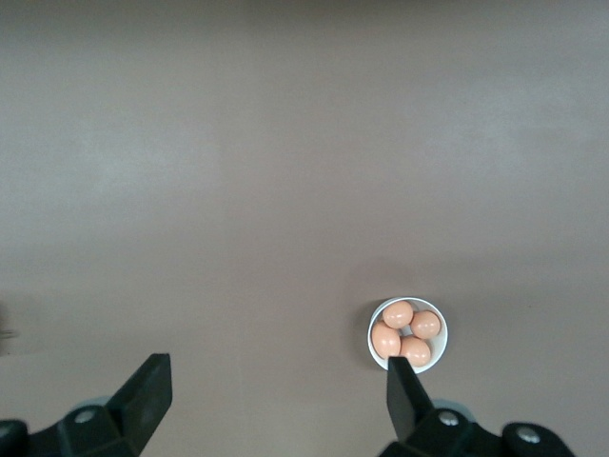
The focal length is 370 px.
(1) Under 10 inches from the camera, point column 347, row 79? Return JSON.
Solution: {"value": false}
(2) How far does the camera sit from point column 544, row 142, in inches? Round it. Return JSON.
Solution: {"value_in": 22}
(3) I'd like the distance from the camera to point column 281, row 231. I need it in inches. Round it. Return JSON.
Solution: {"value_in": 22}
